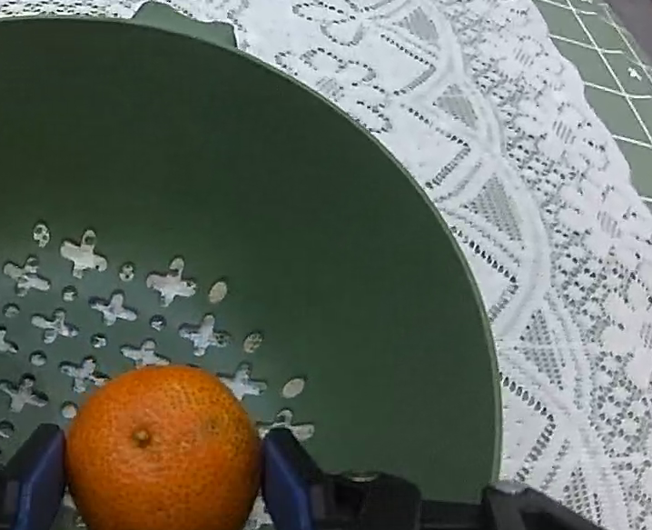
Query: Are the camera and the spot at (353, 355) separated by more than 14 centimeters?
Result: yes
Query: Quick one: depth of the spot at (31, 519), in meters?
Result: around 0.093 meters
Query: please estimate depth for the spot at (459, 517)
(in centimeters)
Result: around 9.6 centimeters
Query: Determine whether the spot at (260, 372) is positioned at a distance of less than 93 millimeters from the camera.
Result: no
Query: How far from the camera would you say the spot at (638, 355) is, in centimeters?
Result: around 28.2 centimeters
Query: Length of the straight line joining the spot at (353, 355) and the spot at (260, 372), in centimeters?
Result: around 3.9 centimeters
